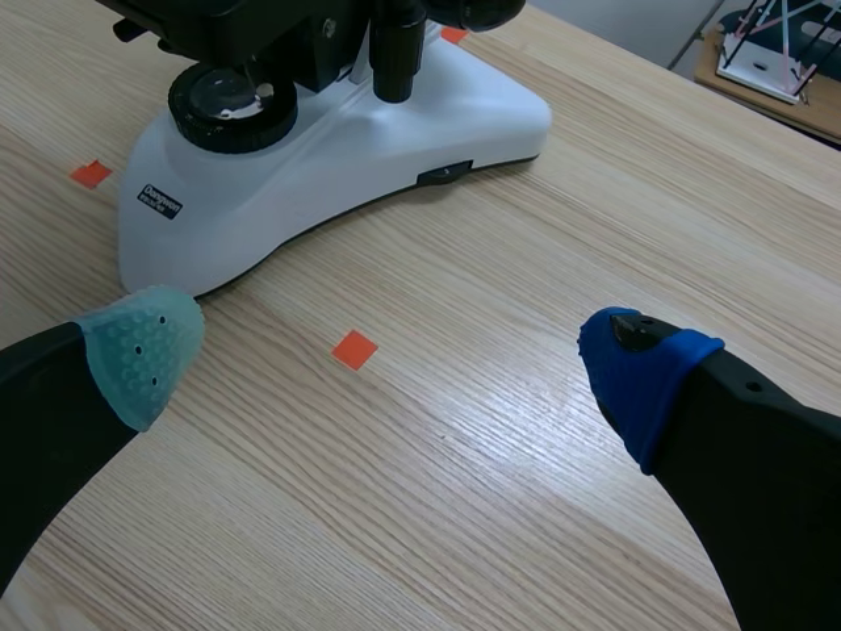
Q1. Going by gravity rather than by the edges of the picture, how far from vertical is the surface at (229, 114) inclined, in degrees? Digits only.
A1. 87

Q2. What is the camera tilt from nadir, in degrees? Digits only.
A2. 28

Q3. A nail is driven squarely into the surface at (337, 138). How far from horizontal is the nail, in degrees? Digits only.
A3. 48

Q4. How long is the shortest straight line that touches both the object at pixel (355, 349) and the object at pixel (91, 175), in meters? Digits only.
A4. 0.194

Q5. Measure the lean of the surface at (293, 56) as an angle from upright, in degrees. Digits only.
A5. 16

